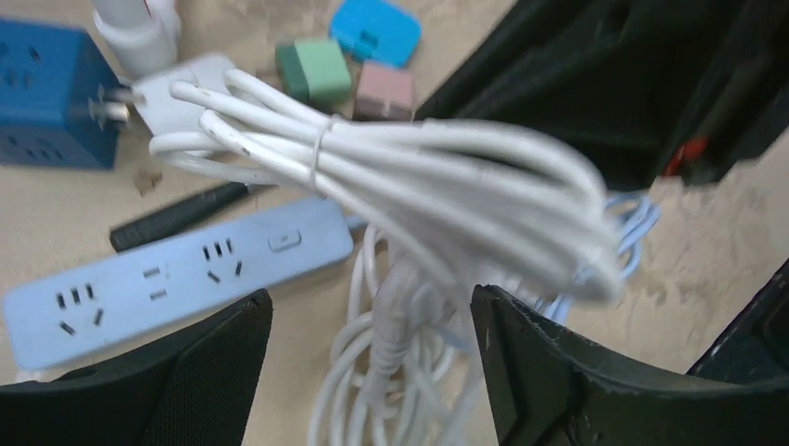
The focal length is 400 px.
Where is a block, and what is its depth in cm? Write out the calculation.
Position in the image: (384, 90)
Edge pixels: (358, 90), (414, 96)
Size in pixels = sqrt((414 - 358)^2 + (96 - 90)^2) = 56 px
True size ≈ 4.1 cm
Depth = focal length * true size / size in pixels = 400 * 4.1 / 56 = 29.3 cm
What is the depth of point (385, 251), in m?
0.27
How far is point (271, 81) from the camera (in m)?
0.29
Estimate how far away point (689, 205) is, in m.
0.36
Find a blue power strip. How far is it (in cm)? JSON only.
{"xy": [86, 308], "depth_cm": 20.0}
